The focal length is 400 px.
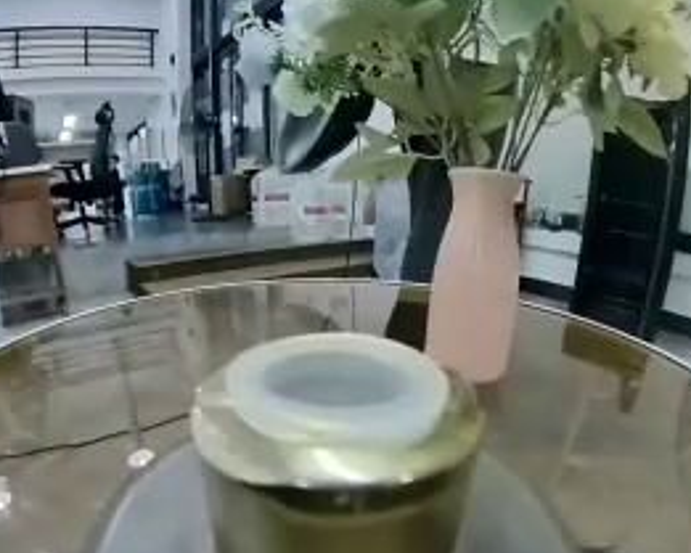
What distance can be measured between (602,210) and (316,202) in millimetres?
1792

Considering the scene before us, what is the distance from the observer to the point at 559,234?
2.273m

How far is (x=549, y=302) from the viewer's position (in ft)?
7.404

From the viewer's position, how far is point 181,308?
448 millimetres

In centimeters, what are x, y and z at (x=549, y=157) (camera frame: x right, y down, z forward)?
(128.3, -78.1, 243.9)

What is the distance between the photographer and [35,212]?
1.628 m

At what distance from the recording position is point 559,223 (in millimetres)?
2421

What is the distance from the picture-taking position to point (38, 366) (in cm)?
30.8

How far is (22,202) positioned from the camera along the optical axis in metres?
1.577

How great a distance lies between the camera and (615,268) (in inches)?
69.00

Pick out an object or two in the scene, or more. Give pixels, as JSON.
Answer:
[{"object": "small container", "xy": [332, 533]}, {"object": "slim pink vase", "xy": [472, 279]}]

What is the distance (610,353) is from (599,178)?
70.98 inches

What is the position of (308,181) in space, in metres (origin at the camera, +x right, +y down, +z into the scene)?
(-0.262, -0.694, 2.912)
